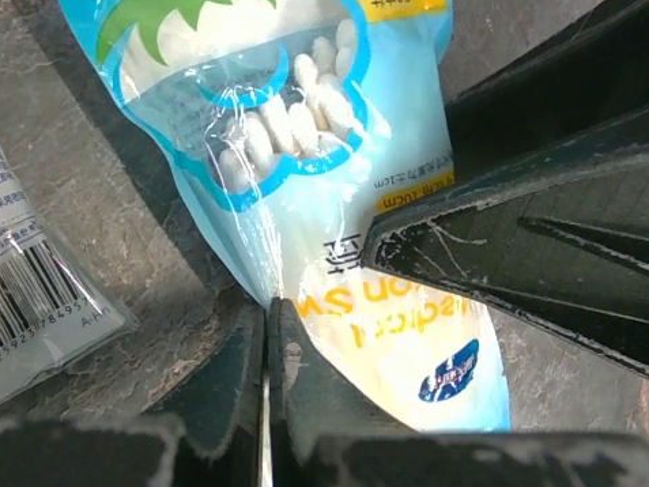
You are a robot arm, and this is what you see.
### distance from camera to the point at (568, 174)? Roughly is fine. Don't use digits.
one hundred sixteen millimetres

### What's the z-distance of the point at (335, 393) from the camera? Roughly is fine. Don't use digits.
eighty-eight millimetres

### Estimate the real-world distance between the point at (577, 121) and the point at (335, 393). Roughly is fine. Don't use digits.
one hundred six millimetres

### The point at (19, 17) is how far from the point at (568, 174)? Roughly is fine. Don't use digits.
one hundred fifteen millimetres

### How far is the point at (290, 19) from where the picture was taken? Roughly is fine. Don't use digits.
one hundred twenty-five millimetres

### At what distance from the camera does the point at (52, 14) appear? Roughly is fine. Don't use digits.
one hundred twenty-one millimetres

### Estimate the camera's range to the point at (19, 17). Roughly is fine. Don't use digits.
one hundred seventeen millimetres

### How far away from the viewer does the point at (512, 299) sit? Roughly is fine. Don't use digits.
one hundred thirty-nine millimetres

